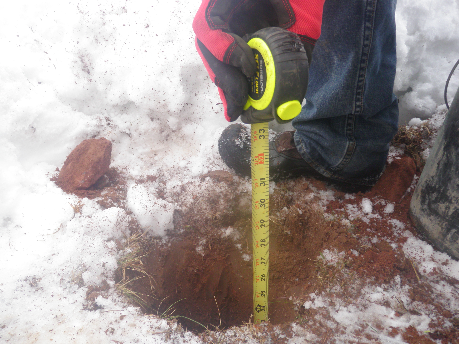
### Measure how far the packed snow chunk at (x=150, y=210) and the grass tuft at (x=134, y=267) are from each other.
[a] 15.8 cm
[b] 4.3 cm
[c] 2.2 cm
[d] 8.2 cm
d

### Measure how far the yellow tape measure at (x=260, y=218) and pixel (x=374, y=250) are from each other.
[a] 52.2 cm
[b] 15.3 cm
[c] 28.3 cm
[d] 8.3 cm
b

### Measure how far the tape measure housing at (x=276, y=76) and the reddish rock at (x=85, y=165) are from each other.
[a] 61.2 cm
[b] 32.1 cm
b

